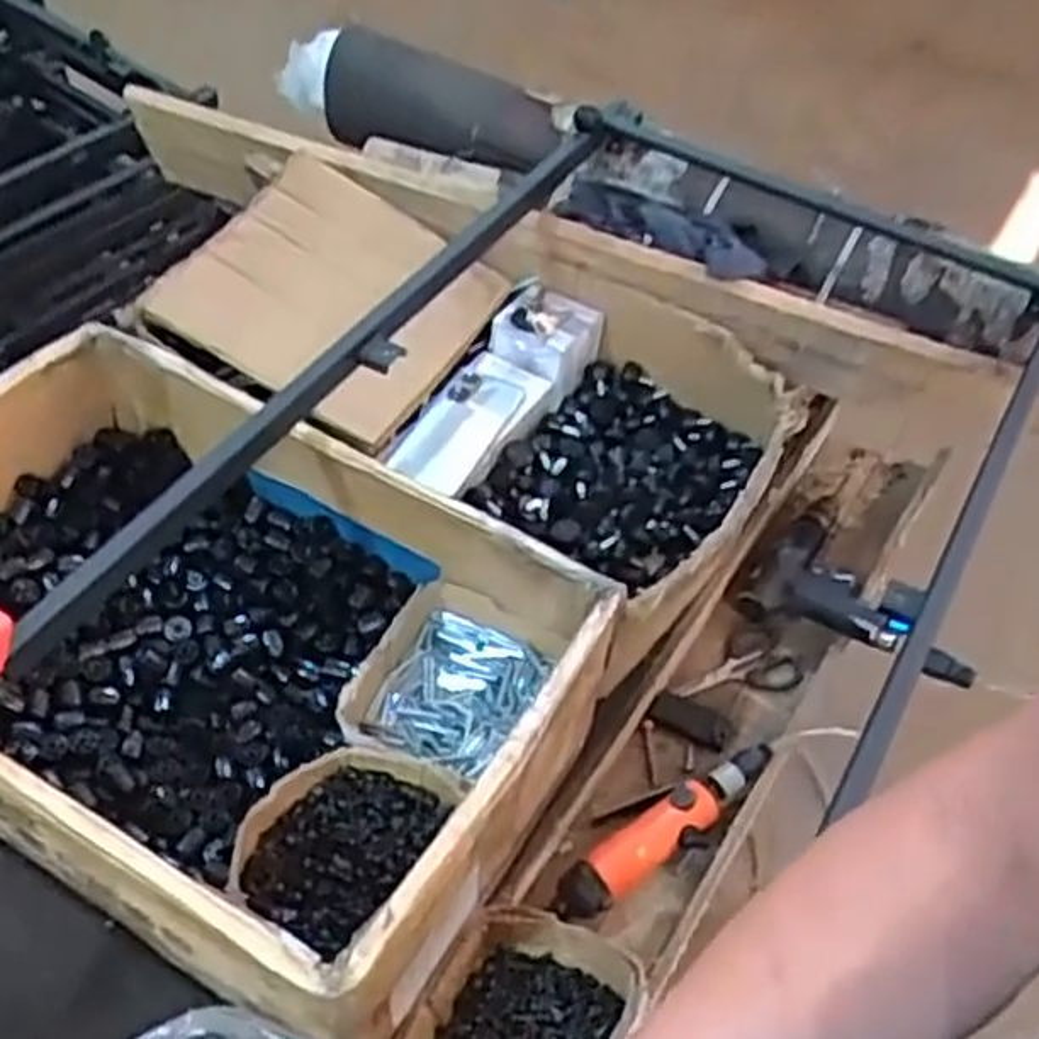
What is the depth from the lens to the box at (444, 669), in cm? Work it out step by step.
Edges: (471, 591), (359, 744)
True size parallel to the image plane: about 14.9 cm
Size in pixels = sqrt((471 - 359)^2 + (744 - 591)^2) = 190 px
Focal length: about 1100 px
Distance from the camera = focal length * true size / size in pixels = 1100 * 14.9 / 190 = 86.3 cm
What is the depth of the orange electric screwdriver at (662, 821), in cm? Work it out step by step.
Edges: (554, 912), (771, 750)
True size parallel to the image plane: about 21.8 cm
Size in pixels = sqrt((771 - 554)^2 + (912 - 750)^2) = 271 px
Distance from the camera = focal length * true size / size in pixels = 1100 * 21.8 / 271 = 88.5 cm
